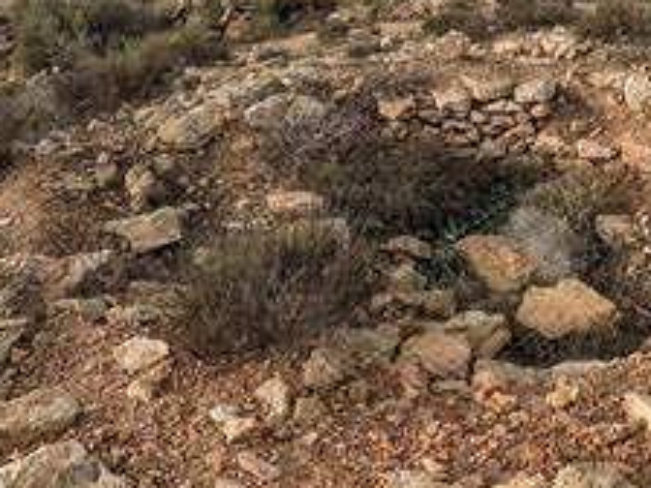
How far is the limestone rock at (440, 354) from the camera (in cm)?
457.0
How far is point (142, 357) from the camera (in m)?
4.23
